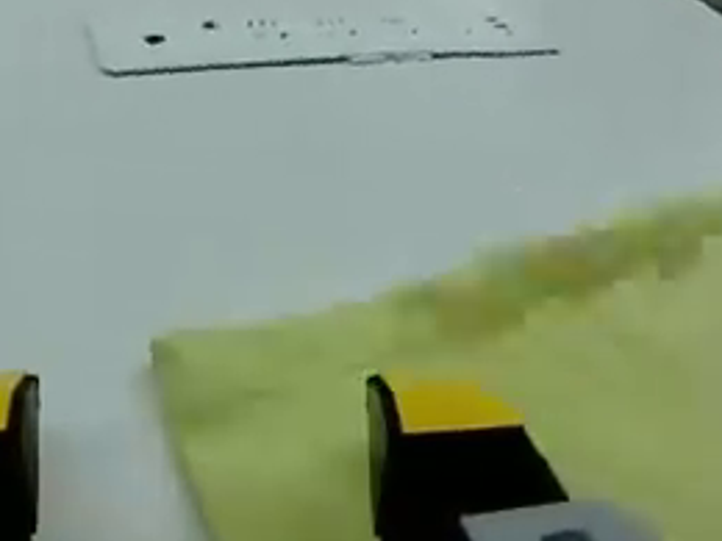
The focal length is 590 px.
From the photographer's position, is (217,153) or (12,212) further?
(217,153)

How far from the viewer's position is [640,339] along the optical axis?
0.19 m

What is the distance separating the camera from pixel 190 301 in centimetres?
16.9

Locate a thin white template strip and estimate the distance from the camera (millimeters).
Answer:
(323,40), 298 millimeters

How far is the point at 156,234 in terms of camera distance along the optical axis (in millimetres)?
182

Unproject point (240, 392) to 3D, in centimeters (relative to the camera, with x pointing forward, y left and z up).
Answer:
(14.8, 3.0, -3.2)

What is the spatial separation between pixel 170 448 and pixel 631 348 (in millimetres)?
148

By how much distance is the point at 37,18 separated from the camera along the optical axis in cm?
25.6

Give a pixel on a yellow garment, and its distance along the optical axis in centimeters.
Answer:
[587, 425], 16.2 centimeters

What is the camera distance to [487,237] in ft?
0.72

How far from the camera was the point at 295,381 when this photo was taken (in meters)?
0.16

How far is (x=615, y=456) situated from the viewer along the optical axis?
6.16 inches

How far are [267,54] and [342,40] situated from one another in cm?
4.9

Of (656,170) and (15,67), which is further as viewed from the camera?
(656,170)

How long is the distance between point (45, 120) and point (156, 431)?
5.57 inches

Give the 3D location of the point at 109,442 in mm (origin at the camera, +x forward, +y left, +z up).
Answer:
(133, 59, -46)

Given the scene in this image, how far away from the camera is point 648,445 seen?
16.1 cm

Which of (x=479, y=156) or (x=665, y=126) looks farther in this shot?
(x=665, y=126)

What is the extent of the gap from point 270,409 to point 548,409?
79 mm
